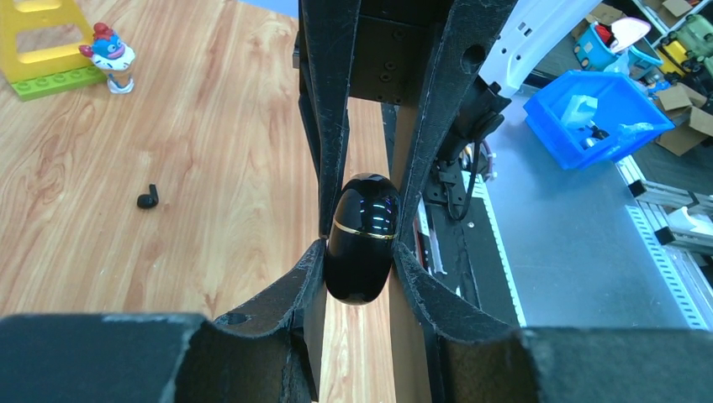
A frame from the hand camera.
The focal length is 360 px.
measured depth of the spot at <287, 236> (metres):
0.402
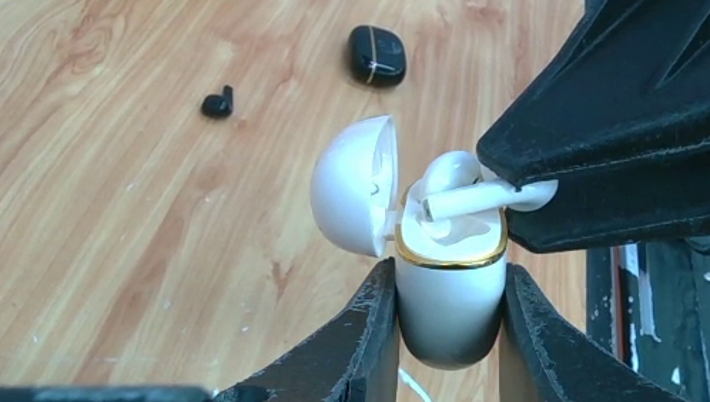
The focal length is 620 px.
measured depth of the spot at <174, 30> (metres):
0.444
